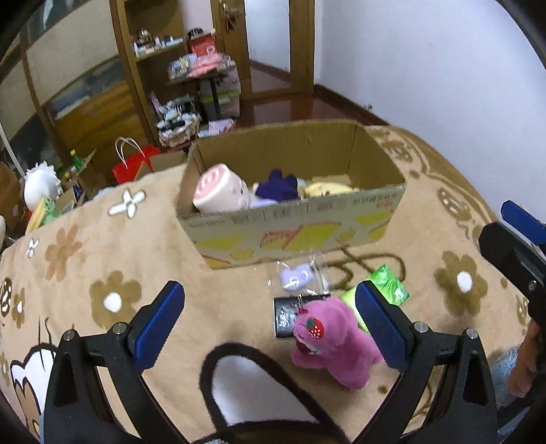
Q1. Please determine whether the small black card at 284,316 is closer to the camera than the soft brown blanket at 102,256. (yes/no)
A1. yes

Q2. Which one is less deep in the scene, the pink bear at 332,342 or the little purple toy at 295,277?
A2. the pink bear

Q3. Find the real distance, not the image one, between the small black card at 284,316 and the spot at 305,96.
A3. 214.4 cm

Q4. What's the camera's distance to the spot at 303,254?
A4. 26.2 cm

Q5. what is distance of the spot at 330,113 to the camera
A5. 155.6 cm

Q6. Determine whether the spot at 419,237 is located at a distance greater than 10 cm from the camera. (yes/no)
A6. yes

